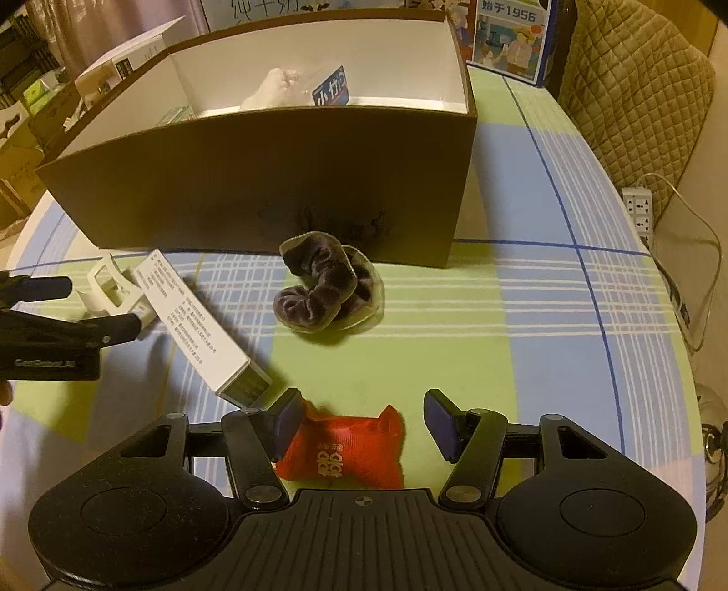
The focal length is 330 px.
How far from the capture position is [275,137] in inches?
5.85

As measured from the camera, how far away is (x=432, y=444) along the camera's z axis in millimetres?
175

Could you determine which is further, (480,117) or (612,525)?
(480,117)

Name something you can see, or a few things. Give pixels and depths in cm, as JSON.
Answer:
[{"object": "red packet", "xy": [346, 450], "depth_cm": 14.0}, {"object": "squashy velvet scrunchie", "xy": [328, 287], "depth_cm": 18.6}, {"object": "brown box", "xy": [273, 182], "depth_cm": 17.8}, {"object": "medicine carton", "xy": [196, 328], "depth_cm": 17.6}]

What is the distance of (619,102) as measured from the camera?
39.3 centimetres

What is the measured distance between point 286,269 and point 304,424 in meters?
0.127

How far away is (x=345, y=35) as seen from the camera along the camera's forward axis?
0.271m

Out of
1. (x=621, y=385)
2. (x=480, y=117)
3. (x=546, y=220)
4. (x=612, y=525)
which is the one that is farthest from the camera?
(x=480, y=117)

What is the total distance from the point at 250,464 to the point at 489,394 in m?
0.155

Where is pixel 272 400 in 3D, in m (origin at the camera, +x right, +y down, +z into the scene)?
(-0.055, 0.052, 0.193)

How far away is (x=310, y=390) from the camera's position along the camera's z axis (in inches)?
7.69

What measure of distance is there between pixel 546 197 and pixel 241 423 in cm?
29.1

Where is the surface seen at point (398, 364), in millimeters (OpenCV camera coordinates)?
(21, 30, 199)

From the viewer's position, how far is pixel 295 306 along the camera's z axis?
0.187 m

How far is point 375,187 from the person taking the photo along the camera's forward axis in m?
0.173

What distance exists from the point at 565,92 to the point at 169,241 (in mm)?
631

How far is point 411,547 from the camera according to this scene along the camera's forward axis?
44 mm

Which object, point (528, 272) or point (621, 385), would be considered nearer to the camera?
point (621, 385)
